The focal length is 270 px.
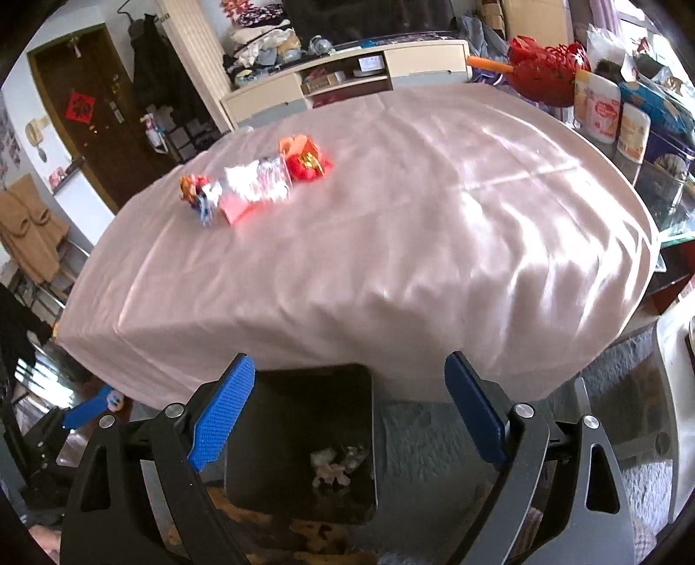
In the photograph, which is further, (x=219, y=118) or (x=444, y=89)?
(x=219, y=118)

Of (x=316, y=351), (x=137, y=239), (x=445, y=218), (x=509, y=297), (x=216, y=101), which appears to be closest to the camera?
(x=509, y=297)

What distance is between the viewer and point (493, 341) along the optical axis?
20.1 centimetres

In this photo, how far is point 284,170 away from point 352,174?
7.1cm

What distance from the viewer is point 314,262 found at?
0.199 m

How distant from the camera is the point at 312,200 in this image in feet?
0.826

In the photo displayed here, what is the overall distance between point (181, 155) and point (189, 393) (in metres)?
2.241

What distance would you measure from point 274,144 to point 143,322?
1.150 ft

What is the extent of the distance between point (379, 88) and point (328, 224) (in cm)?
156.4

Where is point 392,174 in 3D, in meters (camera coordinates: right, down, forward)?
(0.045, -0.108, 0.242)

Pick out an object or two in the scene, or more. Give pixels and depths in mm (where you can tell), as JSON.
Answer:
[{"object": "red-gold packet", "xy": [306, 158], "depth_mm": 264}, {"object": "red basket", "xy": [542, 69]}]

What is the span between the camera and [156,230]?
35.0 cm

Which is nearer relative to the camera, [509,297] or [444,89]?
[509,297]

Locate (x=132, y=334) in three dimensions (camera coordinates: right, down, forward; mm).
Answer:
(-244, 55, 228)

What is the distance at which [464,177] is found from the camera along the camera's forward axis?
8.42 inches

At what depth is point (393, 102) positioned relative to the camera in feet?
1.306

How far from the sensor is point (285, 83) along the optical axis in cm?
117.9

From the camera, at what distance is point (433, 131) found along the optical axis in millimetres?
286
